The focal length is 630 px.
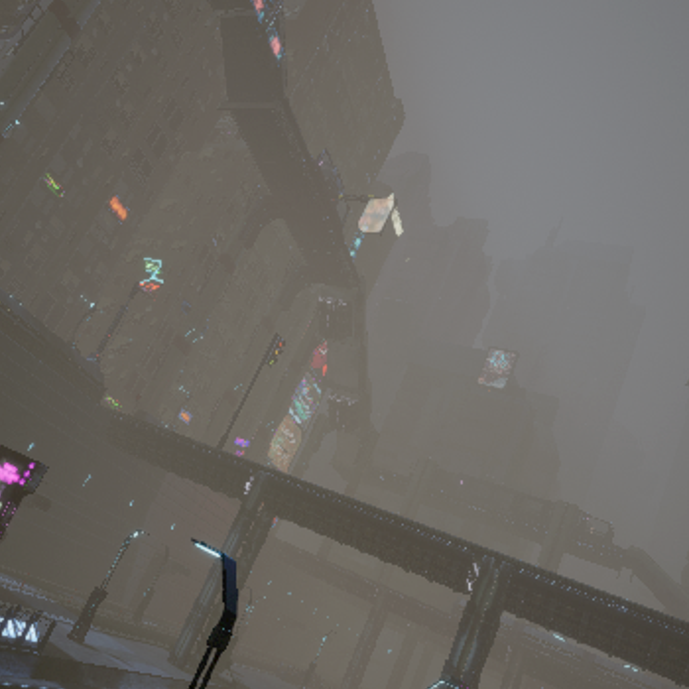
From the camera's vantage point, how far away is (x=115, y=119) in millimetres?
49174

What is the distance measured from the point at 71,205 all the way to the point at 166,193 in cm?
2237

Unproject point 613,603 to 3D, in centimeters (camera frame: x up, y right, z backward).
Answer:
(-1181, 1179, -3003)

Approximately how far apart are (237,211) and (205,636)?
45.0 meters

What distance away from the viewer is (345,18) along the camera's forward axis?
78.2 meters

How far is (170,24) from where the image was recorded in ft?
175

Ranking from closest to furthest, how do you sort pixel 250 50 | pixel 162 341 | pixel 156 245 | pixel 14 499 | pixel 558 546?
1. pixel 14 499
2. pixel 250 50
3. pixel 162 341
4. pixel 156 245
5. pixel 558 546

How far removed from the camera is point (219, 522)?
57584mm

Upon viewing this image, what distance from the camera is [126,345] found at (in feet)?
192

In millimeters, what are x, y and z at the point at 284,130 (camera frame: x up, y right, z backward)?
(16801, -5235, -51682)

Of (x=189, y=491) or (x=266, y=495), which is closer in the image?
(x=266, y=495)

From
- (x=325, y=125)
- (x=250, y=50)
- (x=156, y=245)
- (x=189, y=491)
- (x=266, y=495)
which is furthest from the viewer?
(x=325, y=125)

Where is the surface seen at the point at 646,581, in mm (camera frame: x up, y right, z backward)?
(-26687, 32640, -74737)

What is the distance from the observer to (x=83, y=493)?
41.0 meters

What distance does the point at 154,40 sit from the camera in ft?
169

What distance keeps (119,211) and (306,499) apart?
1212 inches

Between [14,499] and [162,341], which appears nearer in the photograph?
[14,499]

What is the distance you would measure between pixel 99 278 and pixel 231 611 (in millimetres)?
50909

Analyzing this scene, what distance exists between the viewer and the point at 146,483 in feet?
153

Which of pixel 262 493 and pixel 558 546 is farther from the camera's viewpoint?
pixel 558 546

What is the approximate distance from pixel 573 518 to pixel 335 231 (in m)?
42.6

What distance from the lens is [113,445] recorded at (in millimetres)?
41593

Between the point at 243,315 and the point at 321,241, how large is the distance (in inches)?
625
